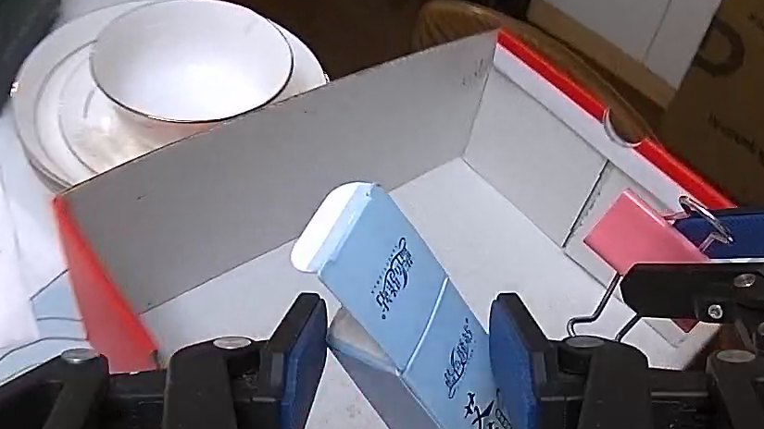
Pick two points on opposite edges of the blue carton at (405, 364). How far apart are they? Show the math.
Real size ≈ 3.0 cm
Endpoints: (364, 394), (475, 316)
Apparent size = √((475 - 364)² + (394 - 316)²) = 136 px
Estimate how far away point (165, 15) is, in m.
0.397
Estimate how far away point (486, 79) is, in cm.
43.8
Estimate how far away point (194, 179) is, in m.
0.311
